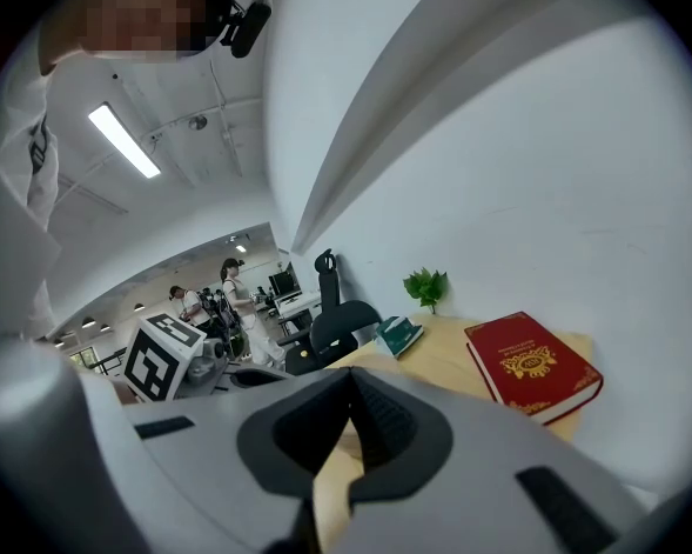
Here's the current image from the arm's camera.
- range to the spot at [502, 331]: 31.9 cm
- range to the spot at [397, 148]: 52.9 cm
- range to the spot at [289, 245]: 316.7 cm
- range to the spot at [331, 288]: 126.3 cm
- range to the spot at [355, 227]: 101.3 cm
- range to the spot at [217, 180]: 278.2 cm
